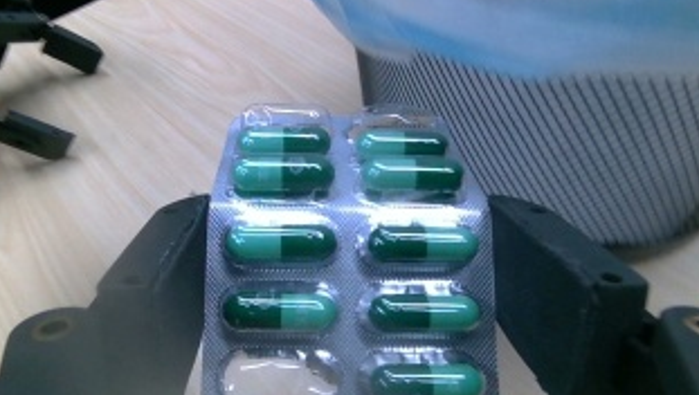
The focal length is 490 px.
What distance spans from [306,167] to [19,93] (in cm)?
37.2

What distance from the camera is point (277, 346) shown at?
0.271ft

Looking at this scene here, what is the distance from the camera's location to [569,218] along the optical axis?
0.207 m

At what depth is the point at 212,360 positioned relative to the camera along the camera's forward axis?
3.19 inches

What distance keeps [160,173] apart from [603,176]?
0.230 meters

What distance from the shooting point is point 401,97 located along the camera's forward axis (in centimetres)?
20.6

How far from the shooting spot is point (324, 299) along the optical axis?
0.084 m

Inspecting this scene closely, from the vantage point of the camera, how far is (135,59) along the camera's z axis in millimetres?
374

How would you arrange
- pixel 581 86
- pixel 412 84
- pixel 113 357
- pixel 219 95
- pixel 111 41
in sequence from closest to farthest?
pixel 113 357 < pixel 581 86 < pixel 412 84 < pixel 219 95 < pixel 111 41

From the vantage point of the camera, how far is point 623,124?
0.548 feet

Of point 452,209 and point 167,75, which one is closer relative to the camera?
point 452,209

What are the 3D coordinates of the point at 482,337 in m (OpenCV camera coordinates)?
(0.023, 0.025, 0.088)

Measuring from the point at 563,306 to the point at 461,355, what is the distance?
2.0 cm

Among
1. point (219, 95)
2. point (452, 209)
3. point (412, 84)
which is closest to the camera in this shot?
point (452, 209)

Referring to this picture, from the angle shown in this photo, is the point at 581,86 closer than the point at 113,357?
No

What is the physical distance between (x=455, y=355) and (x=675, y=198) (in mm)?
152

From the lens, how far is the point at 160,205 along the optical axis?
271 mm

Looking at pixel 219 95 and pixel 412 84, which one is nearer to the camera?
pixel 412 84

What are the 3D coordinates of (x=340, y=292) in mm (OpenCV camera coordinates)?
(-2, 17, 87)

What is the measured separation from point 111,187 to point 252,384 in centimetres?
24.2

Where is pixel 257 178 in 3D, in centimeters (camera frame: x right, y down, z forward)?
(-1.7, -0.4, 9.0)

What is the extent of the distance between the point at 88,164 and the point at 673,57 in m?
0.302

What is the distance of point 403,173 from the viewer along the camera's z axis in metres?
0.095
